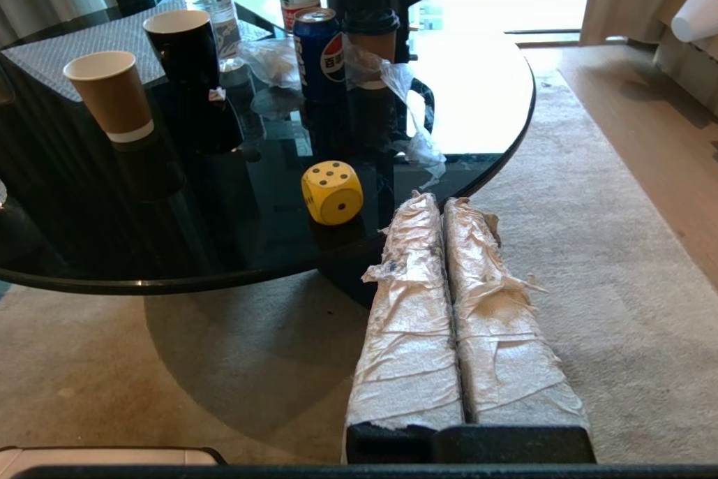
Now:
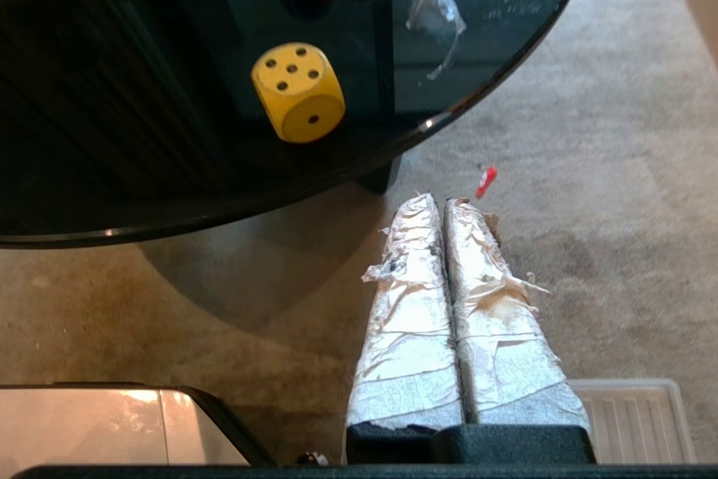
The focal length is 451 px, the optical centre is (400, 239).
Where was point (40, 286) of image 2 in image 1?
[65, 396]
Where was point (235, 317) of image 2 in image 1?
[244, 424]
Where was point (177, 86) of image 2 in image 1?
[245, 194]
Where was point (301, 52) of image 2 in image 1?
[336, 164]
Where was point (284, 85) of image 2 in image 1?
[324, 182]
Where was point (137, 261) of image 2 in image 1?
[159, 373]
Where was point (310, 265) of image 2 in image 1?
[318, 377]
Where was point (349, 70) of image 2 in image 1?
[365, 184]
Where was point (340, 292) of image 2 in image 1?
[345, 401]
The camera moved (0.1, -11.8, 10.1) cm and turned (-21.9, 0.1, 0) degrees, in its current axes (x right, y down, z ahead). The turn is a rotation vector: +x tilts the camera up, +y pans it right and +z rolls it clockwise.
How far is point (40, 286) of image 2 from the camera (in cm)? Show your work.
Match in image 1: (65, 396)
Lens distortion: small
With the camera's turn undone = (65, 396) rotated by (21.9, -0.1, 0) degrees = (82, 218)
Disparity in y = 218 - 286 = -68 px
Pixels from centre = 218 - 239 = -21 px
Depth = (focal length · move down - pixels from centre · move ahead) / disparity = (451 · (-11.8) - (-21) · 10.1) / (-68) = (-5321.8 - (-212.1)) / (-68) = -5109.7 / (-68) = 75.1 cm
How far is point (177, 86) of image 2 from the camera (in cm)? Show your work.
Match in image 1: (245, 194)
Lens distortion: small
With the camera's turn undone = (245, 194) rotated by (21.9, -0.1, 0) degrees = (225, 3)
Disparity in y = 3 - 86 = -83 px
Pixels from centre = 3 - 239 = -236 px
Depth = (focal length · move down - pixels from centre · move ahead) / disparity = (451 · (-11.8) - (-236) · 10.1) / (-83) = (-5321.8 - (-2383.6)) / (-83) = -2938.2 / (-83) = 35.4 cm
